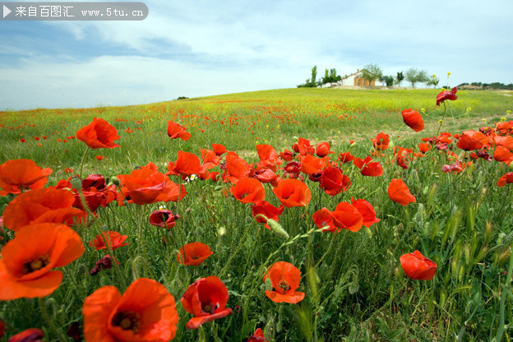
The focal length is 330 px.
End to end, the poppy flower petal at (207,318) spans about 1.8 inches.
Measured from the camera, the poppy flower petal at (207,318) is 11.7 inches away.
